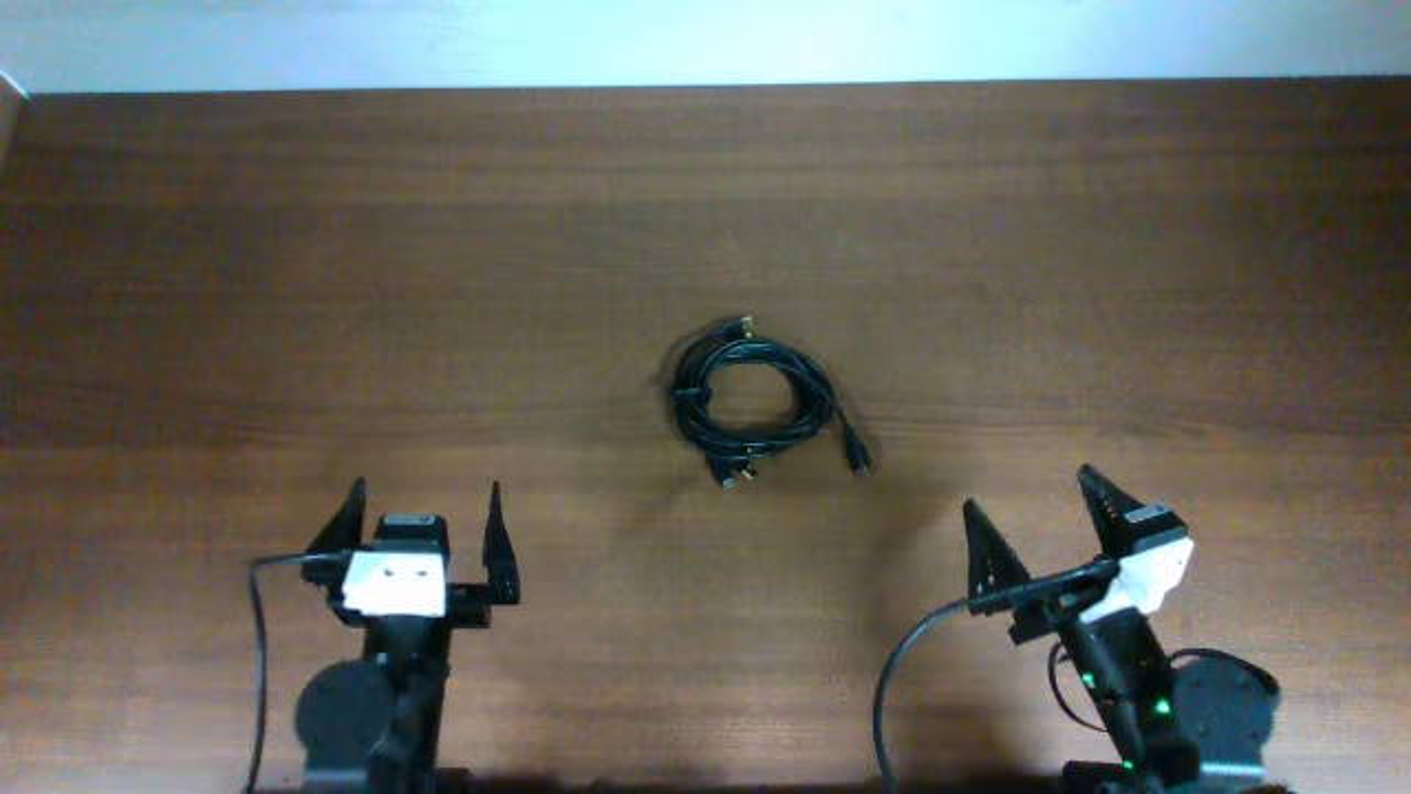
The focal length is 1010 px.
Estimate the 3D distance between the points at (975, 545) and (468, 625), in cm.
36.4
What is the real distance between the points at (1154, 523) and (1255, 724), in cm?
16.1
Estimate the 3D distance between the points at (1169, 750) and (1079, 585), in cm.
11.1
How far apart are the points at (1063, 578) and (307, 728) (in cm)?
47.3
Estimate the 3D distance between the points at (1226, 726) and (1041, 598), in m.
0.130
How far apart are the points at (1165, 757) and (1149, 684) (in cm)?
4.2
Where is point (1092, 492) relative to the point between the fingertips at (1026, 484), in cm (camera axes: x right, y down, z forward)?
5.1, 0.7, 0.9
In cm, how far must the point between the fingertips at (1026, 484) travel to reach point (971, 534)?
5.8
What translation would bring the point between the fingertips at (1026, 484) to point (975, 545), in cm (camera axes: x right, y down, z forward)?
-4.2, 4.2, -1.9
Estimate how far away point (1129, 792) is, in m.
0.631
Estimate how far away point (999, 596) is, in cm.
66.3
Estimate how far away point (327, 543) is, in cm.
68.4
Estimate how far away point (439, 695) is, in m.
0.665
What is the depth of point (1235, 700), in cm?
56.8
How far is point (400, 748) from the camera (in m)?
0.597
